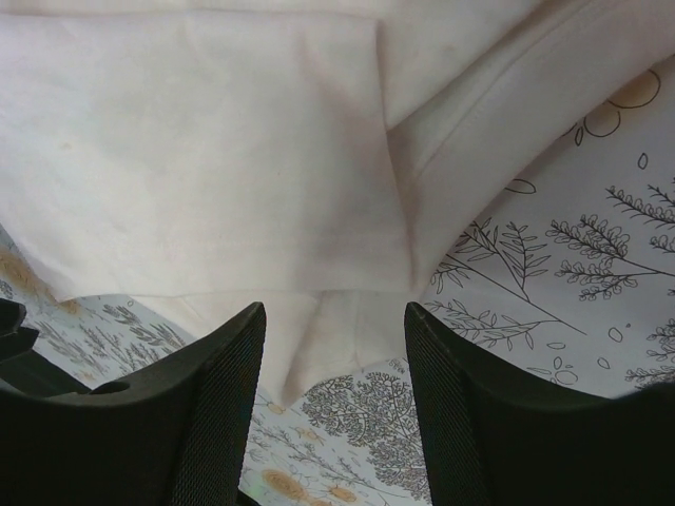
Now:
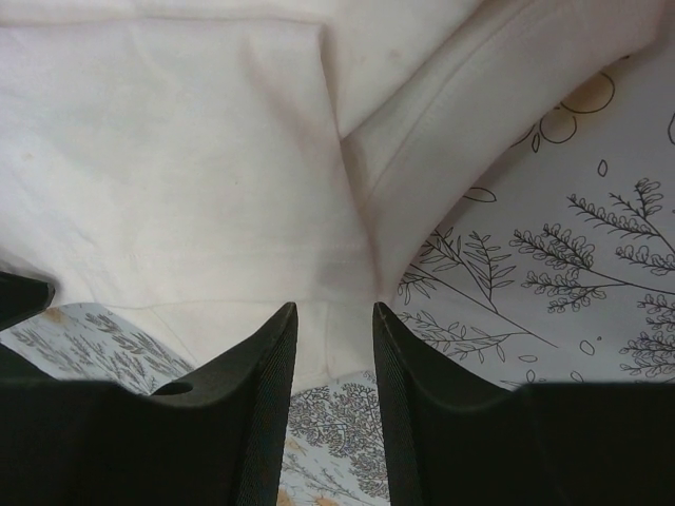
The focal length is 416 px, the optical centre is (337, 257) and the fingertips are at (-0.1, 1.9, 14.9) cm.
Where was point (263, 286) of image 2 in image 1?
[298, 275]
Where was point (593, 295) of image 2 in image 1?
[625, 284]
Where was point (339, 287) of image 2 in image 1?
[373, 277]
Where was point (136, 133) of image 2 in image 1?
[179, 123]
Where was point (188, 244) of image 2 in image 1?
[224, 233]
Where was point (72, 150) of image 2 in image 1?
[111, 140]
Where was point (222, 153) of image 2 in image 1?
[266, 144]
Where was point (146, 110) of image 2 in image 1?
[191, 100]
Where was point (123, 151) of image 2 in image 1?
[164, 141]
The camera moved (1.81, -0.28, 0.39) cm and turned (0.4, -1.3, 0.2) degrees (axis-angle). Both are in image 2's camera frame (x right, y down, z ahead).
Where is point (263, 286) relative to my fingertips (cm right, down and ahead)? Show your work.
In image 1: (298, 275)
Lens distortion: small
Without the rotation = (298, 275) rotated by (-0.4, 1.3, -0.2) degrees = (308, 278)
Disparity in x = 308 - 263 = 45 px
Pixels from centre = 308 - 337 = -29 px
Depth = (focal length * move right - pixels from centre * move ahead) / disparity = (416 * 1.81 - (-29) * 0.39) / 45 = (752.96 - (-11.31)) / 45 = 764.27 / 45 = 17.0 cm
Right of the camera = (x - centre x) * depth / focal length = (263 - 337) * 17.0 / 416 = -3.0 cm
Down from the camera = (y - centre y) * depth / focal length = (286 - 257) * 17.0 / 416 = 1.2 cm
Offset = (right, down, depth) - fingertips = (-3.0, 1.2, 17.0) - (-0.1, 1.9, 14.9) = (-2.9, -0.7, 2.1) cm
If I closed now, would that point be between the fingertips? no
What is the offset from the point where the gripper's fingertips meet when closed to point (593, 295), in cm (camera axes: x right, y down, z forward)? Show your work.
In image 1: (625, 284)
Lens distortion: small
Without the rotation = (625, 284) rotated by (-0.4, 1.3, -0.2) degrees = (639, 286)
Disparity in x = 639 - 593 = 46 px
Pixels from centre = 639 - 337 = 302 px
Depth = (focal length * move right - pixels from centre * move ahead) / disparity = (416 * 1.81 - 302 * 0.39) / 46 = (752.96 - 117.78) / 46 = 635.18 / 46 = 13.8 cm
Right of the camera = (x - centre x) * depth / focal length = (593 - 337) * 13.8 / 416 = 8.5 cm
Down from the camera = (y - centre y) * depth / focal length = (295 - 257) * 13.8 / 416 = 1.3 cm
Offset = (right, down, depth) - fingertips = (8.5, 1.3, 13.8) - (-0.1, 1.9, 14.9) = (8.6, -0.6, -1.1) cm
If I closed now, would that point be between the fingertips? no
